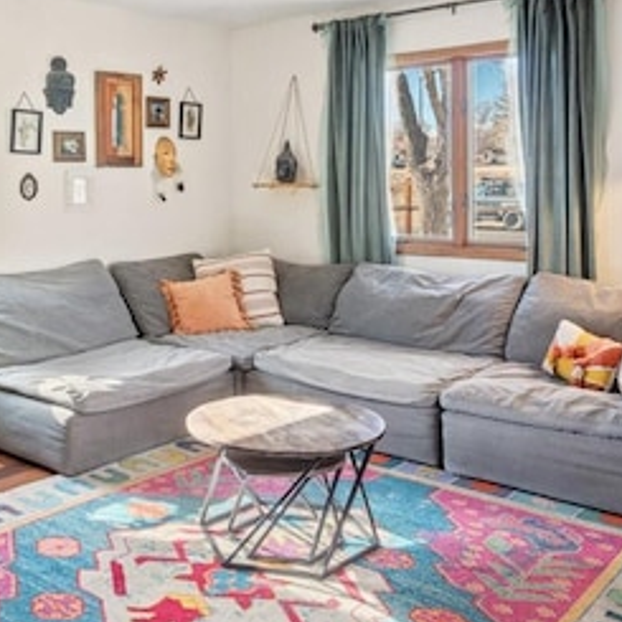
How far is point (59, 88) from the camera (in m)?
5.092
